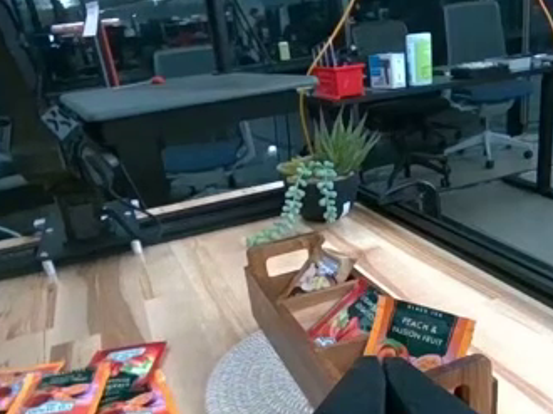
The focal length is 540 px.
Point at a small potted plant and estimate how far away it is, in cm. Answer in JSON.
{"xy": [320, 175], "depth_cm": 69.2}
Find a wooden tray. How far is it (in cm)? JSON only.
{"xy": [317, 366], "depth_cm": 33.7}
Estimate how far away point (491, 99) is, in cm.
302.8
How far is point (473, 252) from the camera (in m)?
0.569
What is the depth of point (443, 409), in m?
0.079
